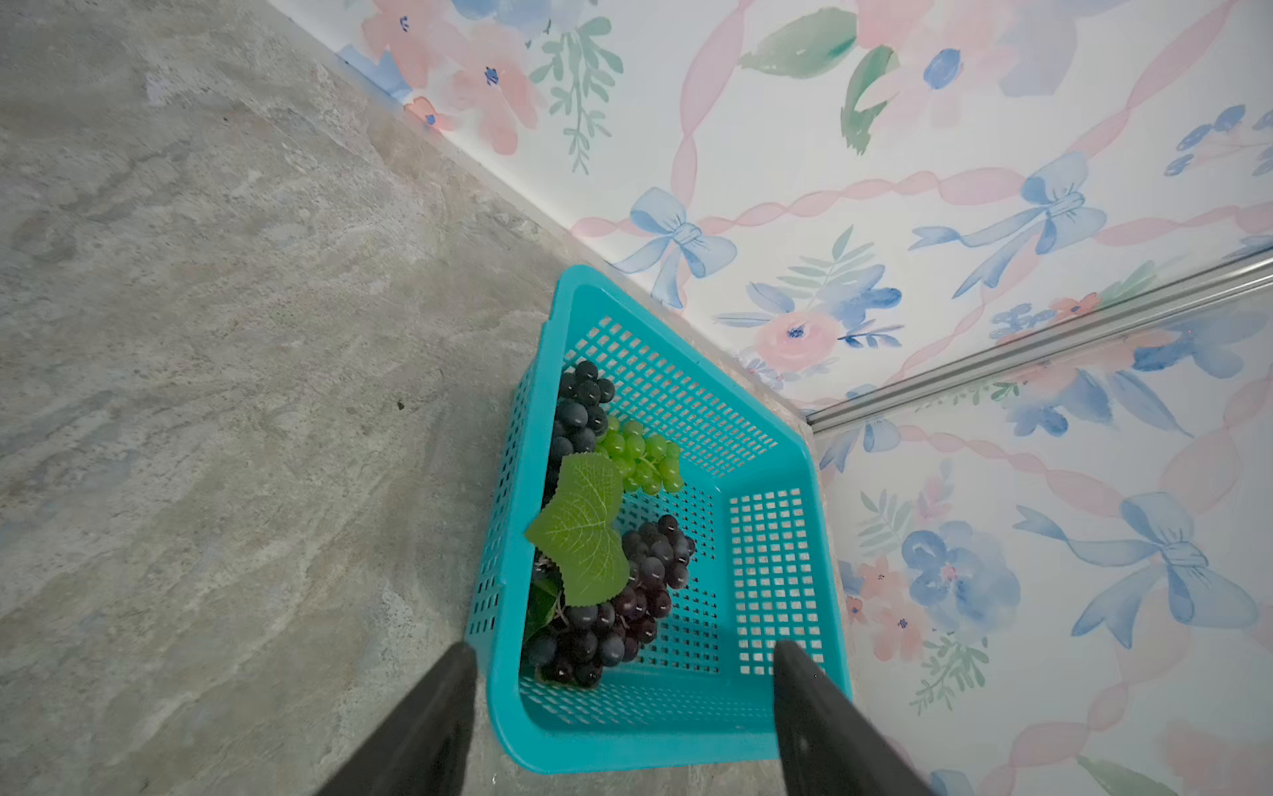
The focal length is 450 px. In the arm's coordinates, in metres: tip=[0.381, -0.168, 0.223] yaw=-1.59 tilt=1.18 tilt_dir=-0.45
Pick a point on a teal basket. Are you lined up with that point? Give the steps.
Teal basket: pixel (665, 731)
Going straight down, the gripper lands at: (333, 675)
Offset right in the image: about 0.134 m
Offset up in the image: about -0.023 m
Image right, in the arm's axes = (cos(yaw), sin(yaw)) = (cos(-1.59), sin(-1.59)) = (-0.019, -1.000)
Image up, in the arm's axes = (-sin(yaw), cos(yaw)) = (1.000, -0.019)
Move = offset right * image right + offset up * image up = 0.134 * (-0.019, -1.000) + (-0.023) * (1.000, -0.019) = (-0.026, -0.134) m
New position = tip + move = (0.381, -0.168) + (-0.026, -0.134) = (0.355, -0.302) m
Length of the move = sqrt((-0.026)^2 + (-0.134)^2) = 0.136 m
Lined up (within 0.02 m)? 0.136 >= 0.02, so no
